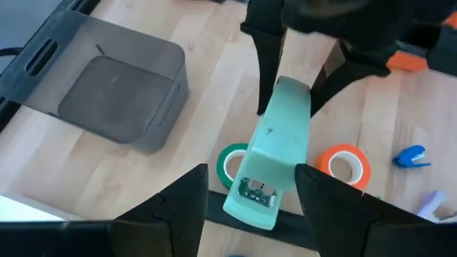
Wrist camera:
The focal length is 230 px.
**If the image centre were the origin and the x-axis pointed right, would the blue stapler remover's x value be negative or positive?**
Positive

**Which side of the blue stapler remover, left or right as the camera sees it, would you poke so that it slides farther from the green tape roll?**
Left

